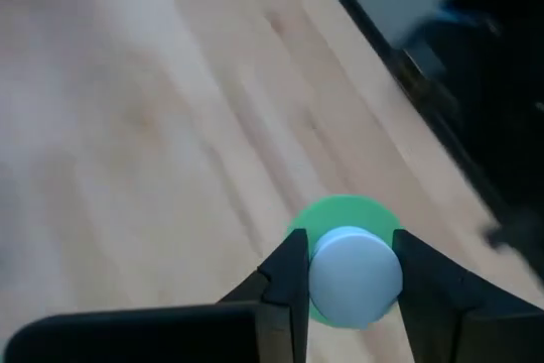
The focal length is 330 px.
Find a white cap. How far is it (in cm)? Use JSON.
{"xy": [356, 271], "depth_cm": 9.3}
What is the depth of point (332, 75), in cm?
38.9
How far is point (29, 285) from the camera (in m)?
0.328
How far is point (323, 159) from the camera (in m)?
0.362
